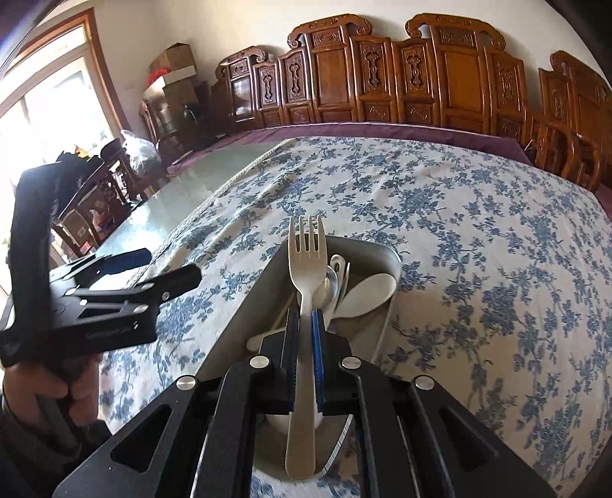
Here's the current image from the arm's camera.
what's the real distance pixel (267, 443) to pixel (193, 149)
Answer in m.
The actual distance between pixel (267, 443) and pixel (193, 149) is close to 1.850 metres.

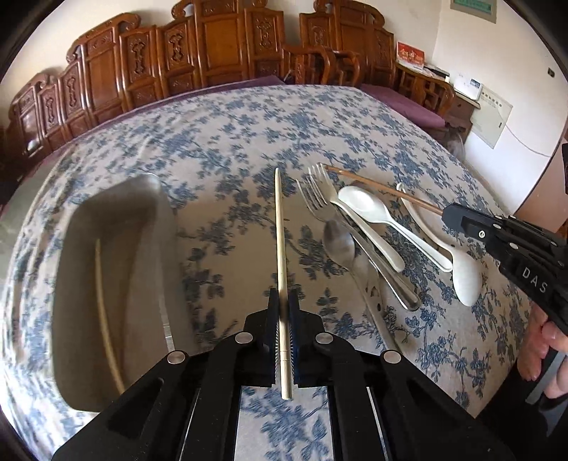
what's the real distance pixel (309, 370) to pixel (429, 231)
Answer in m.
The actual distance between pixel (309, 370) and pixel (429, 231) is close to 0.226 metres.

